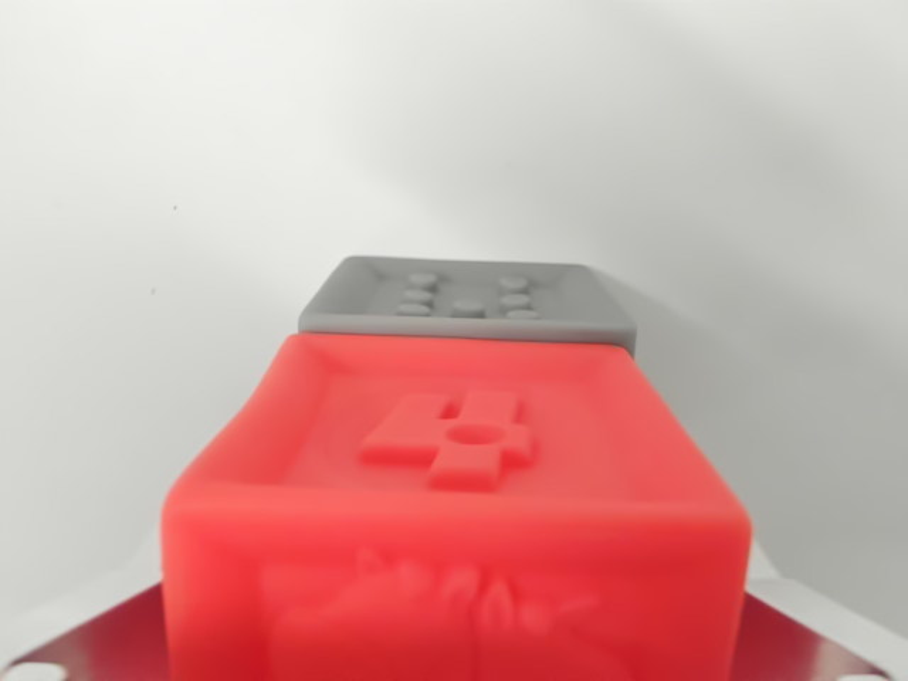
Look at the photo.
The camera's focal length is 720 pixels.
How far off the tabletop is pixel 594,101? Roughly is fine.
Its height is 0 cm.
